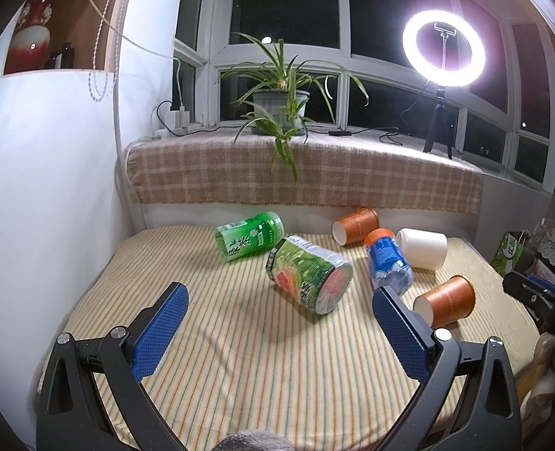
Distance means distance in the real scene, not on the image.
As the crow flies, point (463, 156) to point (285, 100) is 148.6 cm.
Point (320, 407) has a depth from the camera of 17.2 cm.
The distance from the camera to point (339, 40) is 88.8 cm.
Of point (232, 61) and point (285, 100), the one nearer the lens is point (285, 100).
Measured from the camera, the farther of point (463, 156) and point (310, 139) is point (463, 156).
